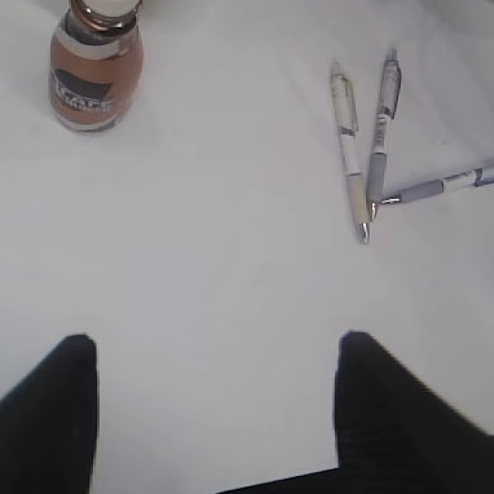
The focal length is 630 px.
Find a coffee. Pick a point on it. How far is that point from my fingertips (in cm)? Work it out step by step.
Where the fingertips would meet: at (218, 379), depth ~ 12.0 cm
Coffee: at (96, 52), depth ~ 35.3 cm
Ahead = object depth - fingertip depth = 35.3 - 12.0 = 23.3 cm
Right of the fingertips ~ -6.3 cm
Down from the fingertips ~ -12.0 cm
Straight-line distance = sqrt(ahead**2 + right**2 + down**2) = sqrt(23.3**2 + (-6.3)**2 + (-12.0)**2) = 27.0 cm
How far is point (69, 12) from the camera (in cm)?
34.3
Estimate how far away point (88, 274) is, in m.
0.44
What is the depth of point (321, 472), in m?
0.45
